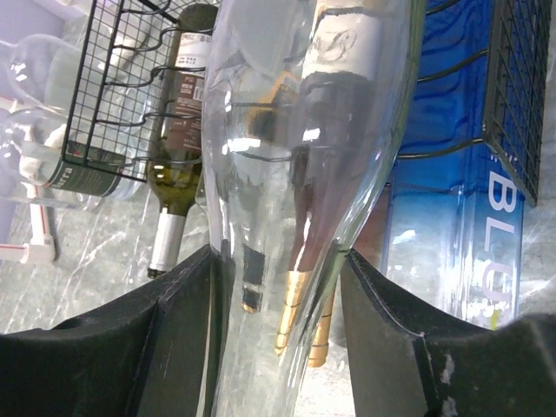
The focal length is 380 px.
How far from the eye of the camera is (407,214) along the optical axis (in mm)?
228

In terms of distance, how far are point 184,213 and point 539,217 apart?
12.32 inches

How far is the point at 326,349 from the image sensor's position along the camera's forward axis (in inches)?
11.20

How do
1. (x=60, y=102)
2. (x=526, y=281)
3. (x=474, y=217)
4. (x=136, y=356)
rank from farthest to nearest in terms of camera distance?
(x=60, y=102) > (x=526, y=281) > (x=474, y=217) > (x=136, y=356)

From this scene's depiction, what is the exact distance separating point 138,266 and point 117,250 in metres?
0.063

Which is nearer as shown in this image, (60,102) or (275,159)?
(275,159)

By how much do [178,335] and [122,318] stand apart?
0.018 meters

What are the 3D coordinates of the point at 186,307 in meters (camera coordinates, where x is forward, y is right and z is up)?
(0.098, -0.024, -0.026)

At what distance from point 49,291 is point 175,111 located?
1.572ft

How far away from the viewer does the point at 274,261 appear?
0.118m

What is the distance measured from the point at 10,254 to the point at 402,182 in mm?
651

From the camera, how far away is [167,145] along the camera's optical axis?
0.381 m

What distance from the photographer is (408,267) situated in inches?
8.64

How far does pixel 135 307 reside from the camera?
86mm

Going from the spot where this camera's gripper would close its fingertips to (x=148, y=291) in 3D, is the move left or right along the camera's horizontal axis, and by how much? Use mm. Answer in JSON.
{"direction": "left", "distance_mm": 33}

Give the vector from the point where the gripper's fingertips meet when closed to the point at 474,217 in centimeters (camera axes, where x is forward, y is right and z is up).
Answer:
(4.5, 10.3, 1.3)

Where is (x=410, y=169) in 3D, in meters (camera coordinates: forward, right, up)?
(0.234, 0.084, 0.024)

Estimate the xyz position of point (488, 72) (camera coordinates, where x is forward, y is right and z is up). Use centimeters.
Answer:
(13.6, 7.9, 5.1)

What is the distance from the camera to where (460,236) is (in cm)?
20.1

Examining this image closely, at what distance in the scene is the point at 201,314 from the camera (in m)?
0.114

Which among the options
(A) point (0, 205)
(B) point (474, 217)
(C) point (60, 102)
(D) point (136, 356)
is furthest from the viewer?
(A) point (0, 205)

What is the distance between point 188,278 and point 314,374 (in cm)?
25.8

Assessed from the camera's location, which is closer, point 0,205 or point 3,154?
point 3,154

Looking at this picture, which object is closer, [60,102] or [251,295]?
[251,295]

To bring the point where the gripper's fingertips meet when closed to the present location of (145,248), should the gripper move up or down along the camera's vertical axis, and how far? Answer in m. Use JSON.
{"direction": "down", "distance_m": 0.036}

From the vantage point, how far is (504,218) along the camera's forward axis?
8.03 inches

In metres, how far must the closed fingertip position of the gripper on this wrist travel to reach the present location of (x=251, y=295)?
0.033
